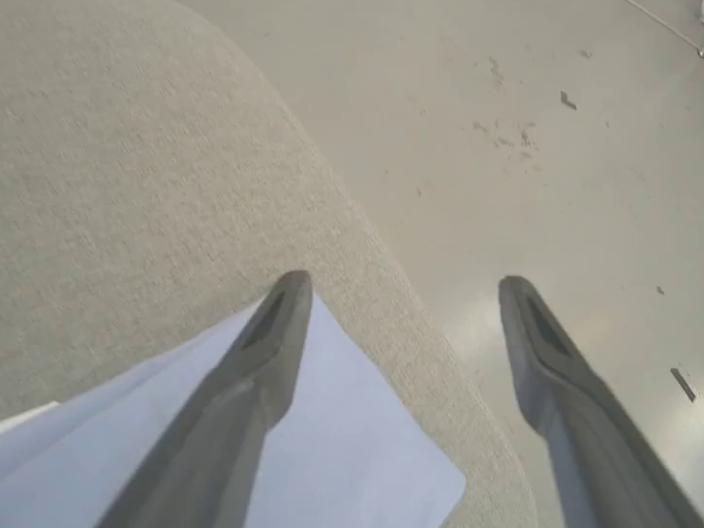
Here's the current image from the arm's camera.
Using depth, how far is the point at (340, 44) from the point at (30, 118)? Reply in plain English.

Around 67.9 centimeters, point to point.

Distance between the point at (163, 217) and the point at (480, 174) please
Reply in plain English.

It's about 68.9 centimeters.

Where along the depth axis is the point at (30, 118), counting from the camera? Reply in plain English.

That's 25.3 centimeters.

What's the camera-distance offset of the point at (460, 13) beyond the point at (480, 174)? Reply in plain English.

Roughly 16.0 centimeters.

How far does the camera sit from the point at (314, 235)? Reply in plain English.

Approximately 29.0 centimeters.

camera distance: the point at (340, 44) less than the point at (163, 217)?

no

